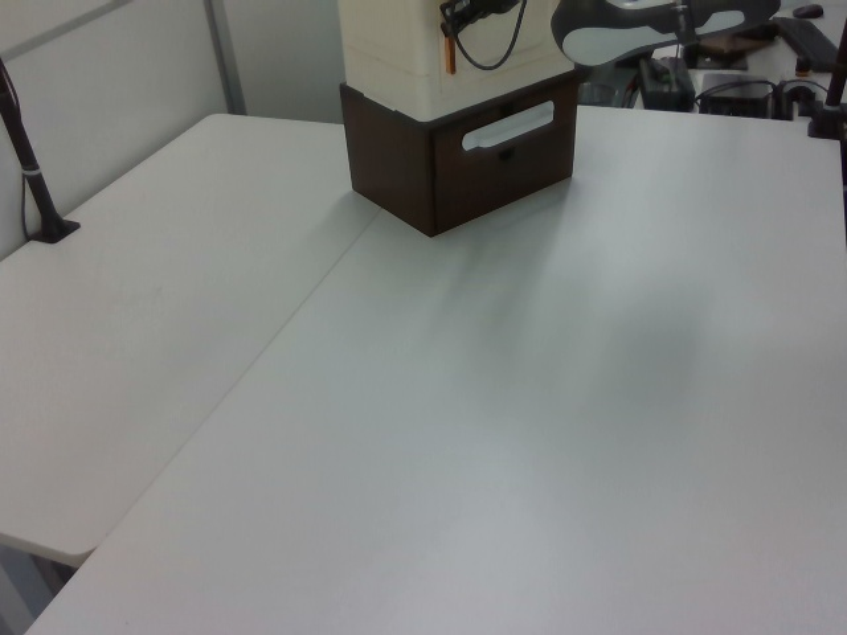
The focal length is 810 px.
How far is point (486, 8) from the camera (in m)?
1.109
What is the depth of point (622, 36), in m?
0.954
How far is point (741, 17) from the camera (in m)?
0.900
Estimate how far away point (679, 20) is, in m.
0.918
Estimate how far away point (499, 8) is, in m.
1.103
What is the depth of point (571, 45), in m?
0.982
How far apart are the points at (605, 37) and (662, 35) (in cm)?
6.5
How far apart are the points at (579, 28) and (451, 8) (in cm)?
24.0
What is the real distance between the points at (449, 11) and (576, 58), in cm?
22.9
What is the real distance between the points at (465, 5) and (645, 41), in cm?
28.8
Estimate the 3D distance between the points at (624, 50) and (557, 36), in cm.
8.2
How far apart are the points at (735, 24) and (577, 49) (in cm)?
17.9
